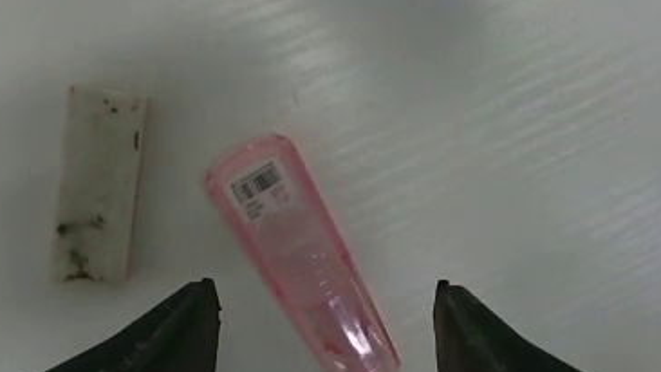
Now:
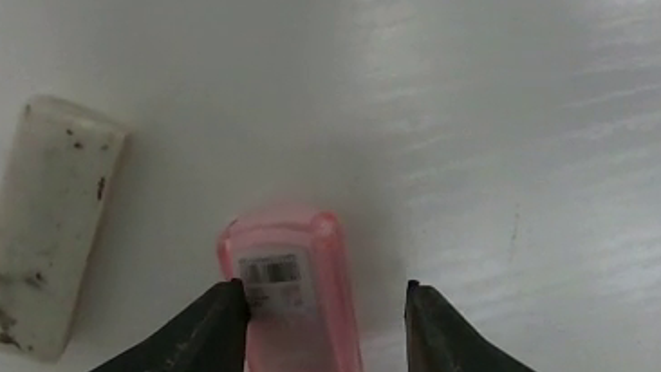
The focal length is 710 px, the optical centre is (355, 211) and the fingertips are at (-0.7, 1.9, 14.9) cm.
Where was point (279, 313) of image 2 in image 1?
[274, 212]
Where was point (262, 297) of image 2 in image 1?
[258, 207]
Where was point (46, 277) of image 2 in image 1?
[105, 218]
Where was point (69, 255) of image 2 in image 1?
[120, 197]
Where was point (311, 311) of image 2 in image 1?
[298, 201]
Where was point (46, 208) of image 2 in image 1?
[97, 163]
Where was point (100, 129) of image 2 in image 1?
[128, 95]
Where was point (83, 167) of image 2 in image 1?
[121, 126]
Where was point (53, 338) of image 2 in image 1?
[118, 268]
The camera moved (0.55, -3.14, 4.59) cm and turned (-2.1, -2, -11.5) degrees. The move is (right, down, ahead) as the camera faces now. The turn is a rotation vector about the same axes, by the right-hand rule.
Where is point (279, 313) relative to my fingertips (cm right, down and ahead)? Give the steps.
In image 1: (274, 212)
Lens distortion: small
Corrected for the turn = (274, 212) rotated by (2.1, 2, 11.5) degrees = (303, 173)
Parallax in y = 173 - 313 = -140 px
Pixels from centre = 173 - 211 = -38 px
Depth = (focal length · move down - pixels from centre · move ahead) / parallax = (710 · (-3.14) - (-38) · 4.59) / (-140) = (-2229.4 - (-174.42)) / (-140) = -2054.98 / (-140) = 14.7 cm
Right of the camera = (x - centre x) · depth / focal length = (279 - 355) · 14.7 / 710 = -1.6 cm
Down from the camera = (y - centre y) · depth / focal length = (313 - 211) · 14.7 / 710 = 2.1 cm
Offset = (right, down, depth) - fingertips = (-1.6, 2.1, 14.7) - (-0.7, 1.9, 14.9) = (-0.9, 0.2, -0.2) cm
Is that point where the fingertips would close? yes
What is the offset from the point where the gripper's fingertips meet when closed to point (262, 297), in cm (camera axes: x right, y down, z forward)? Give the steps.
In image 1: (258, 207)
Lens distortion: small
Corrected for the turn = (258, 207) rotated by (2.1, 2, 11.5) degrees = (288, 164)
Parallax in y = 164 - 297 = -133 px
Pixels from centre = 164 - 211 = -47 px
Depth = (focal length · move down - pixels from centre · move ahead) / parallax = (710 · (-3.14) - (-47) · 4.59) / (-133) = (-2229.4 - (-215.73)) / (-133) = -2013.67 / (-133) = 15.1 cm
Right of the camera = (x - centre x) · depth / focal length = (262 - 355) · 15.1 / 710 = -2.0 cm
Down from the camera = (y - centre y) · depth / focal length = (297 - 211) · 15.1 / 710 = 1.8 cm
Offset = (right, down, depth) - fingertips = (-2.0, 1.8, 15.1) - (-0.7, 1.9, 14.9) = (-1.3, -0.1, 0.2) cm
Is that point where the fingertips would close? yes
